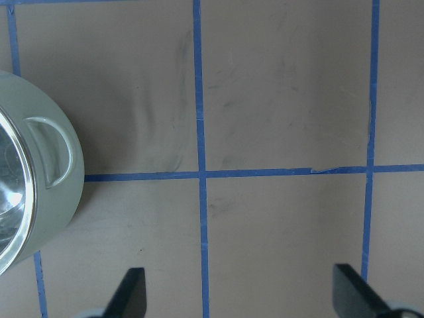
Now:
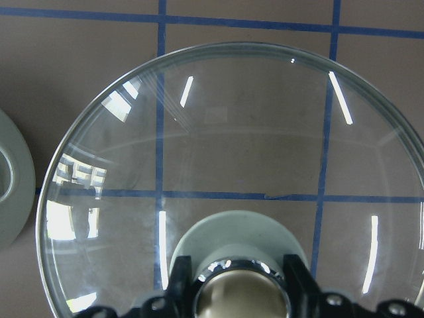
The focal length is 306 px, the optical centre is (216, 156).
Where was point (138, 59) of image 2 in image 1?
[175, 38]
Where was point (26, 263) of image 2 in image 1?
[78, 249]
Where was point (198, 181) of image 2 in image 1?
[243, 156]
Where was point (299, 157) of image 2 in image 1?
[345, 125]
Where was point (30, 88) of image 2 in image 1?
[72, 75]
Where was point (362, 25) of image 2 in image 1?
out of view
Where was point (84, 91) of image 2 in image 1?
[124, 74]
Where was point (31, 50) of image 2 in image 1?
[70, 37]
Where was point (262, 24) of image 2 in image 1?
out of view
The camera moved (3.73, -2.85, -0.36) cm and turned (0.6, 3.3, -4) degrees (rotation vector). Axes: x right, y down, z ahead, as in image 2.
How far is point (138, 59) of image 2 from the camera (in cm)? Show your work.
Same point in image 1: (175, 38)
Lens distortion: small
Corrected for the turn = (175, 38) rotated by (-0.6, -3.3, 4) degrees = (165, 37)
Shift in x = 165 − 138 = 27 px
Pixels from centre = 165 − 216 = -51 px
Depth = (focal length × move right − pixels from centre × move ahead) ÷ shift = (306 × 3.73 − (-51) × (-0.36)) ÷ 27 = (1141.38 − 18.36) ÷ 27 = 1123.02 ÷ 27 = 41.6 cm
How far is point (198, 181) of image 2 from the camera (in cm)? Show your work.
Same point in image 1: (243, 156)
Lens distortion: small
Corrected for the turn = (243, 156) rotated by (-0.6, -3.3, 4) degrees = (225, 160)
Shift in x = 225 − 198 = 27 px
Pixels from centre = 225 − 216 = 9 px
Depth = (focal length × move right − pixels from centre × move ahead) ÷ shift = (306 × 3.73 − 9 × (-0.36)) ÷ 27 = (1141.38 − (-3.24)) ÷ 27 = 1144.62 ÷ 27 = 42.4 cm
